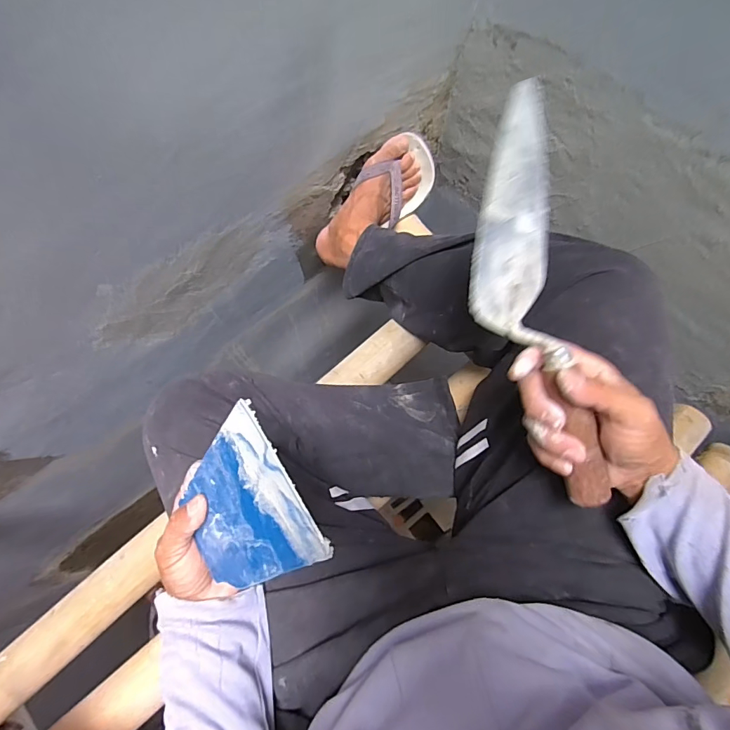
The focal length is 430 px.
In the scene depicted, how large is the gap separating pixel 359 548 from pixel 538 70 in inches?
24.42

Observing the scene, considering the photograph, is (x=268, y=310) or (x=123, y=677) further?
(x=268, y=310)

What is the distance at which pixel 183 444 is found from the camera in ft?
1.308

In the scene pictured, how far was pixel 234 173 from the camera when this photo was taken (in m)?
0.507

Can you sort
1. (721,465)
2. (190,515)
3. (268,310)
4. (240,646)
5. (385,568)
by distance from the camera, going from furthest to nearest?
(268,310), (721,465), (385,568), (240,646), (190,515)

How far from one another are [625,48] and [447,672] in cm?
63.4

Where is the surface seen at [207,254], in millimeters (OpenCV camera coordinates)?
(-217, -152, 583)

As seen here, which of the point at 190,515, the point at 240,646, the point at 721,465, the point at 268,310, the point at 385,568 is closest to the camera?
the point at 190,515

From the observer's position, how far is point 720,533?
12.44 inches

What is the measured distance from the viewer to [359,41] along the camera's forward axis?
47.8 cm

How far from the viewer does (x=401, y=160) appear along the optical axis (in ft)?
2.117

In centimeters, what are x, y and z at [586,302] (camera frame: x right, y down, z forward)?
(19.1, -5.5, 37.5)

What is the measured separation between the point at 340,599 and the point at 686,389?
2.386 ft

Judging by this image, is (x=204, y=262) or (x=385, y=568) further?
(x=204, y=262)

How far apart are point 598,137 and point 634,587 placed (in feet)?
1.732

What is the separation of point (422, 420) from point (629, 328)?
27.0 centimetres

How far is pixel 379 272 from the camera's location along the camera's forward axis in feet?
1.907

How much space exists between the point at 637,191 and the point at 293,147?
46.4 centimetres

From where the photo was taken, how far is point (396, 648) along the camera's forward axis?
326 mm

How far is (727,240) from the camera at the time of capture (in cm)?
53.6

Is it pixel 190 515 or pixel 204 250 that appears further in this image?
pixel 204 250

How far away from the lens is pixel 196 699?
0.333 m

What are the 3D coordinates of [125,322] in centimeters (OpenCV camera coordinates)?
(-32.9, -5.9, 58.3)
